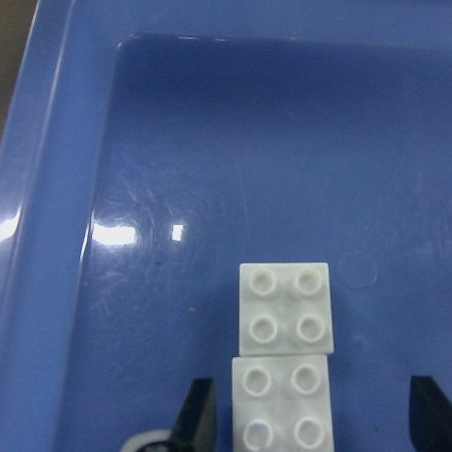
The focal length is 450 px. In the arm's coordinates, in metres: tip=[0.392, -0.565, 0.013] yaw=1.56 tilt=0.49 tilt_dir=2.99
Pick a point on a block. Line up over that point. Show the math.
Block: at (281, 393)
Where the gripper would land: (312, 401)
Gap right in the picture ≈ -0.012 m
Gap up in the picture ≈ 0.002 m
Picture right, in the arm's axes = (cos(yaw), sin(yaw)) = (cos(1.56), sin(1.56)) = (0.011, 1.000)
Picture up, in the arm's axes = (-sin(yaw), cos(yaw)) = (-1.000, 0.011)
Move = gap right * picture right + gap up * picture up = -0.012 * (0.011, 1.000) + 0.002 * (-1.000, 0.011) = (-0.002, -0.012) m
Goal = tip + move = (0.392, -0.565) + (-0.002, -0.012) = (0.390, -0.577) m
Distance to move = sqrt((-0.002)^2 + (-0.012)^2) = 0.012 m
Lined up already (within 0.02 m)? 0.012 < 0.02, so yes
